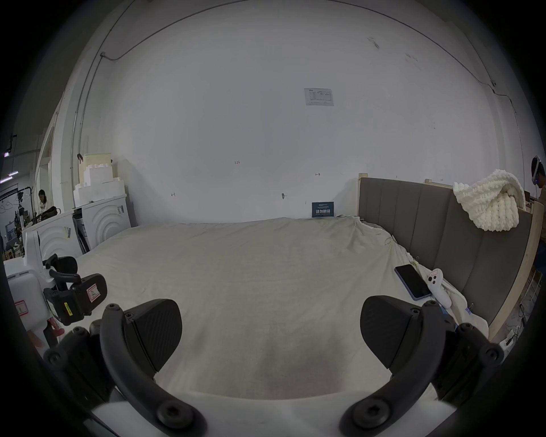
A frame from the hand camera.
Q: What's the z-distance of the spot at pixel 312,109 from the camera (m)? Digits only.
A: 1.036
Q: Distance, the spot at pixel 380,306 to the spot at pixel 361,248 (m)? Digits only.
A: 0.664
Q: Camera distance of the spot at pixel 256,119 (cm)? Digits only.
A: 108.5
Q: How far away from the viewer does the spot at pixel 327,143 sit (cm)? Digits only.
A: 110.3
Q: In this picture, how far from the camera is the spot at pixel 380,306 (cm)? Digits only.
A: 6.6
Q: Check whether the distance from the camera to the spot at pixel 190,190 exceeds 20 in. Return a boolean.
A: True
